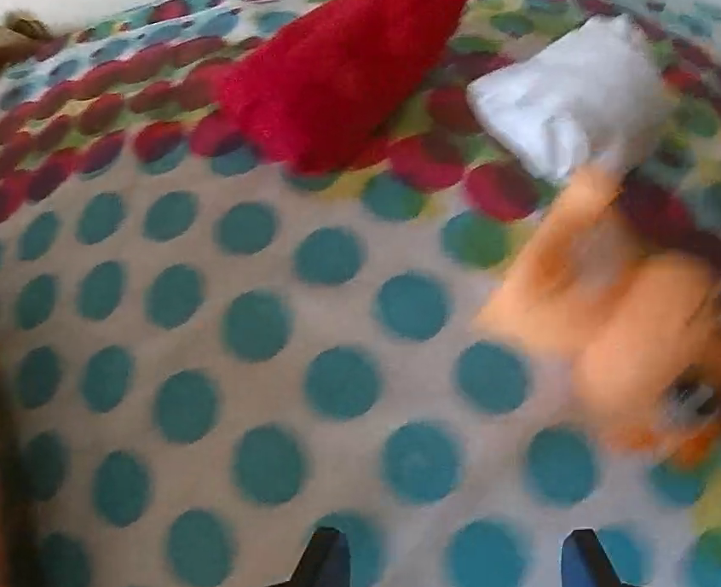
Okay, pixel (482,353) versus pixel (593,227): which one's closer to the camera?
pixel (593,227)
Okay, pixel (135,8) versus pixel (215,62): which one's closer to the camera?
pixel (215,62)
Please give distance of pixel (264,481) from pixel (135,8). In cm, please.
approximately 30.5 centimetres
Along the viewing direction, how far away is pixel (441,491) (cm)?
approximately 13.7 centimetres
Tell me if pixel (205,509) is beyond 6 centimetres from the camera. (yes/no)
yes
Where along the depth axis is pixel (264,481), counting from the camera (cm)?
approximately 14.3 centimetres
